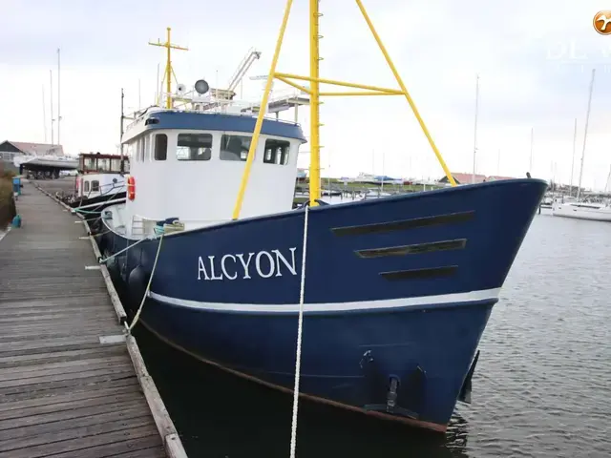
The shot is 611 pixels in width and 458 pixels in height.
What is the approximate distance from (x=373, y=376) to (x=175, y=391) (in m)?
3.19

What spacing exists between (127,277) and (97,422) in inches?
205

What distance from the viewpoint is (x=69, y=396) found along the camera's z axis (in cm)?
468

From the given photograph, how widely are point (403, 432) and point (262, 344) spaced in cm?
196

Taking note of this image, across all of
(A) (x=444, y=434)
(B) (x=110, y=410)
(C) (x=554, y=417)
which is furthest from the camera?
(C) (x=554, y=417)

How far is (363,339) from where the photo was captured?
5.16 m

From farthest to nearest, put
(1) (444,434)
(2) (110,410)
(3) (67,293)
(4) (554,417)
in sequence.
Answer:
(3) (67,293) > (4) (554,417) > (1) (444,434) > (2) (110,410)

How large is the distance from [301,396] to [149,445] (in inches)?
93.5

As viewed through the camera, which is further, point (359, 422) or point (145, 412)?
point (359, 422)

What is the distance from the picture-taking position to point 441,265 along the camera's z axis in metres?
4.73

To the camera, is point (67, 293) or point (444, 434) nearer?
point (444, 434)

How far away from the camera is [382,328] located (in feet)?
16.6

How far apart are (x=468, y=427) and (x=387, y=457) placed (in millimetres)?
1556

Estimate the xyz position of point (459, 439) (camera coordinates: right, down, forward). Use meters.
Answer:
(1.91, 2.60, 6.04)

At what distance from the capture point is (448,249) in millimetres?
4684

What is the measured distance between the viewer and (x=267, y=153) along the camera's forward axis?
28.3ft

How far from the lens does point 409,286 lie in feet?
15.9

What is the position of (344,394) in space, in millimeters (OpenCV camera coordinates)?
(442, 1894, 5582)

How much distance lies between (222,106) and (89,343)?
4949mm

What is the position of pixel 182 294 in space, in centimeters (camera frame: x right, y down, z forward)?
(-172, 92, 683)

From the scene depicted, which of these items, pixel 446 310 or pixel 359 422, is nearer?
pixel 446 310

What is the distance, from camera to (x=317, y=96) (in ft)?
20.5

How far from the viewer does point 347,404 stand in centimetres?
562
